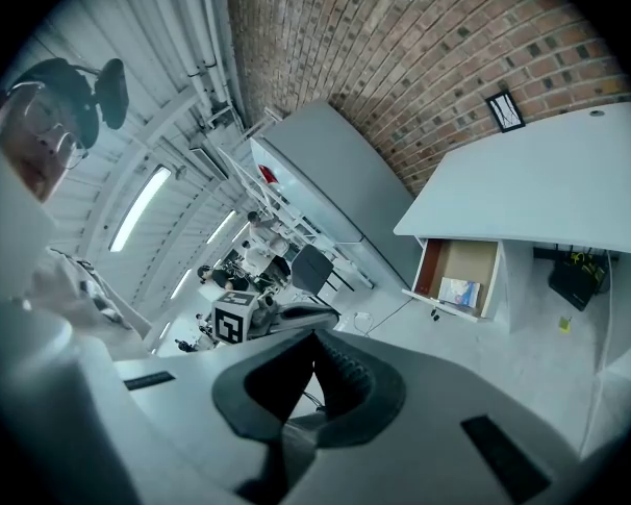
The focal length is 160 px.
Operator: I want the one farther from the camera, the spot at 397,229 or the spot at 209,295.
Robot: The spot at 209,295.
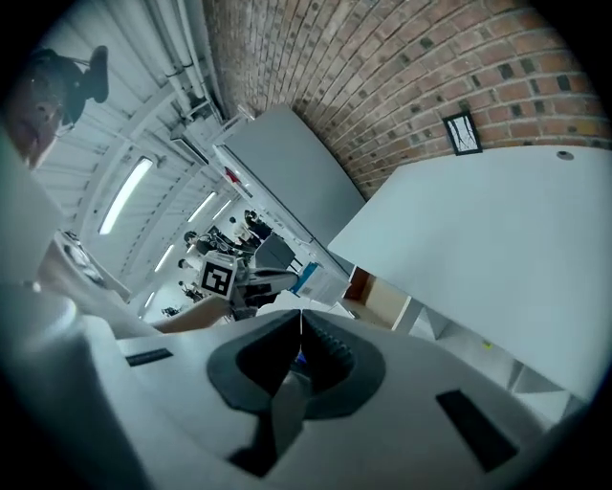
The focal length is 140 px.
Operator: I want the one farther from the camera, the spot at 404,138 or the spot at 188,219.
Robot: The spot at 188,219.
